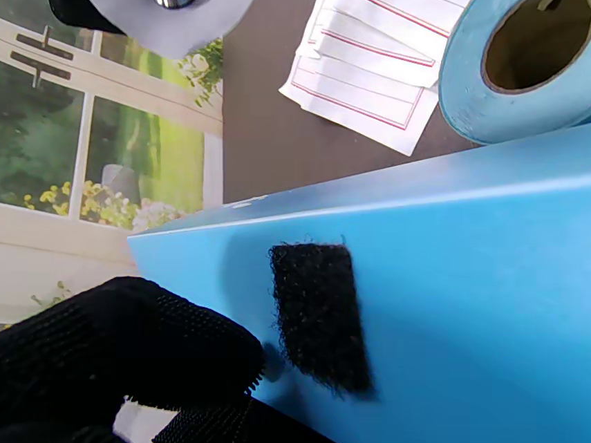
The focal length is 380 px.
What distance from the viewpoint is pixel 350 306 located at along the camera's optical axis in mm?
69

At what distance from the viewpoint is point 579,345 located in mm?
46

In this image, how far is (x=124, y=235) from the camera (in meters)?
0.472

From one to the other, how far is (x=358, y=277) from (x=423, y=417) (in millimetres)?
26

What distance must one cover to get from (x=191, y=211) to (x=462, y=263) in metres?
0.532

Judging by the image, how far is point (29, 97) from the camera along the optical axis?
1.505ft

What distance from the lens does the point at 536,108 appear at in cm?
14.2

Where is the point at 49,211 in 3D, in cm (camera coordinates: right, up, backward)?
(-29.0, 1.2, -42.1)

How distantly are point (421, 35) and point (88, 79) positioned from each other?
1.503 ft

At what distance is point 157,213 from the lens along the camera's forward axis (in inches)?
20.32

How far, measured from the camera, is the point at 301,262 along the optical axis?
0.076 m

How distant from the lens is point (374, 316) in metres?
0.066

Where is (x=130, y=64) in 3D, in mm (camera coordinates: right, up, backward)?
(-258, 243, -582)

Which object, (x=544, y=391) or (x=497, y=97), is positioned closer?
(x=544, y=391)

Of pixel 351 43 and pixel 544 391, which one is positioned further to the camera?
pixel 351 43

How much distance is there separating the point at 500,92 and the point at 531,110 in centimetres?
1.4

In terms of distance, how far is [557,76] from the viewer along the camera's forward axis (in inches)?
5.45

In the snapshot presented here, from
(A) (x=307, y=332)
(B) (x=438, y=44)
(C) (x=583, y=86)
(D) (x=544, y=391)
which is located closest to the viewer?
(D) (x=544, y=391)

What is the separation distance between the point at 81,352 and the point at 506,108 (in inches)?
6.24

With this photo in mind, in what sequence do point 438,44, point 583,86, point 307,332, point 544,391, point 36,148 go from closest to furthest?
point 544,391 → point 307,332 → point 583,86 → point 438,44 → point 36,148

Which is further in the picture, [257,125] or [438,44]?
[257,125]

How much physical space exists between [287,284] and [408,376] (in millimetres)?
30

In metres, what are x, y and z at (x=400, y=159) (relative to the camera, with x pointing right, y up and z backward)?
(0.074, 0.043, -0.282)
